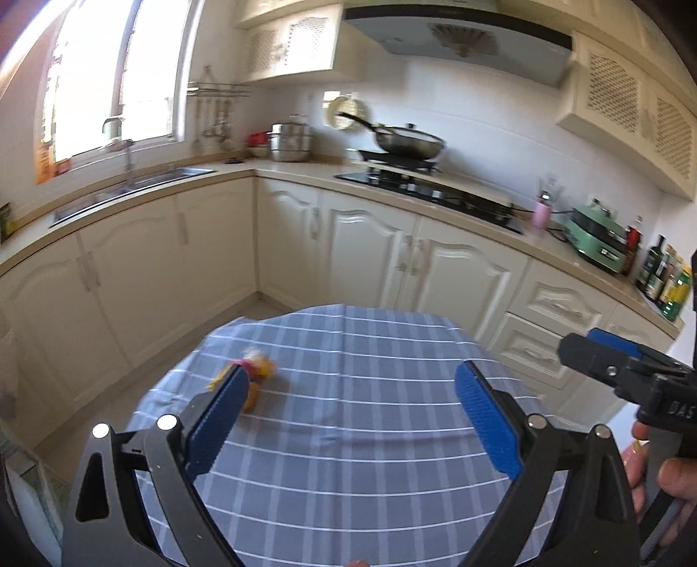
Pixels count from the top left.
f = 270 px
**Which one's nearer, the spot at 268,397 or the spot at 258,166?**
spot at 268,397

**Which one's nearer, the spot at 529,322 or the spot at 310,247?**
spot at 529,322

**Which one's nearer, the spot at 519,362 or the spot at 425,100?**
spot at 519,362

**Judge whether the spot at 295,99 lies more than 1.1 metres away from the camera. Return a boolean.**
true

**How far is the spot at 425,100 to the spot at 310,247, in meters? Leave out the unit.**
1.00

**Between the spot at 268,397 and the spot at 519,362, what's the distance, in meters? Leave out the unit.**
0.99

